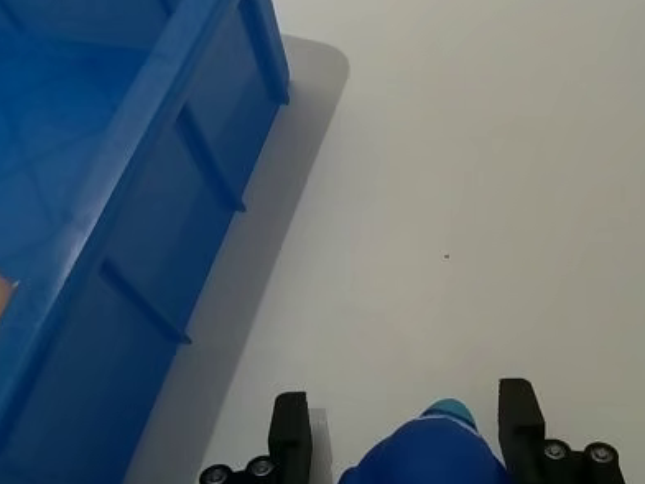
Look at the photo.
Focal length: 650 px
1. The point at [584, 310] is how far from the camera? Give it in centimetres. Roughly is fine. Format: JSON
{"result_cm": 18}
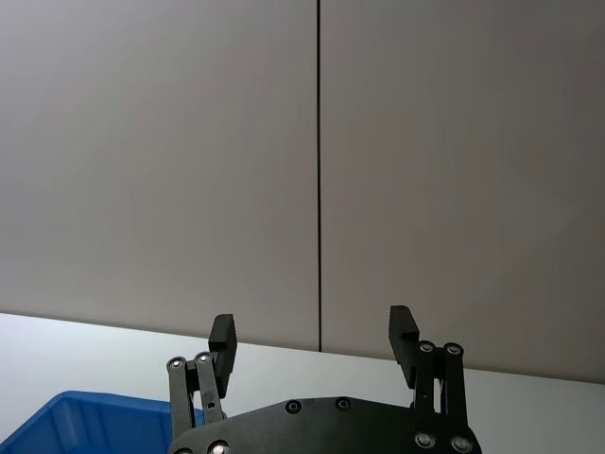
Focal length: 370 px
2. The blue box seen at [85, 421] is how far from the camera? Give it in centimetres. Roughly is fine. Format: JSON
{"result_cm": 41}
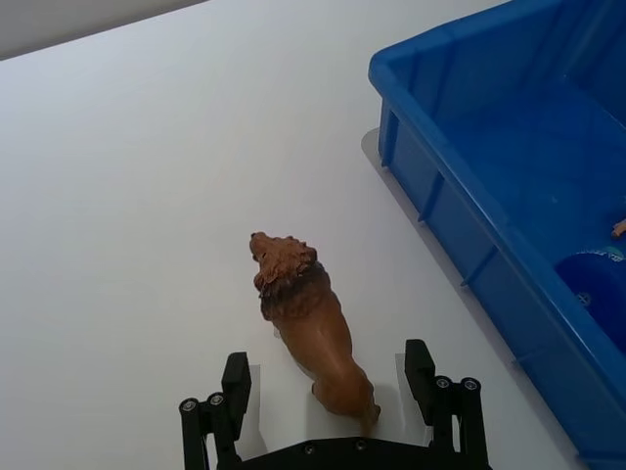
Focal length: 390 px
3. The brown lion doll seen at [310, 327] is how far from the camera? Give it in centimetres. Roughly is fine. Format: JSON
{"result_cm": 15}
